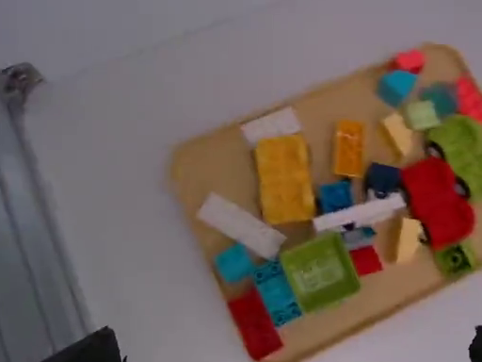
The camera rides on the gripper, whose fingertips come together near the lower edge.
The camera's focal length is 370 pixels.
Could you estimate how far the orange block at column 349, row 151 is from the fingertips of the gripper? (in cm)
approximately 33.6 cm
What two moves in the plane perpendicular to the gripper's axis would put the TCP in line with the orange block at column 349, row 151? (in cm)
right 5.9 cm and down 4.5 cm
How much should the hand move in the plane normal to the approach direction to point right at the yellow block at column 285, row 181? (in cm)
left 1.2 cm and down 6.9 cm
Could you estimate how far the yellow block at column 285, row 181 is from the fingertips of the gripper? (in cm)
approximately 30.5 cm
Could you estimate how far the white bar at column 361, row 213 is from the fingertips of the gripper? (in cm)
approximately 29.0 cm
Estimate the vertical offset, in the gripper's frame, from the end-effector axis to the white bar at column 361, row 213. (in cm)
down 9.2 cm
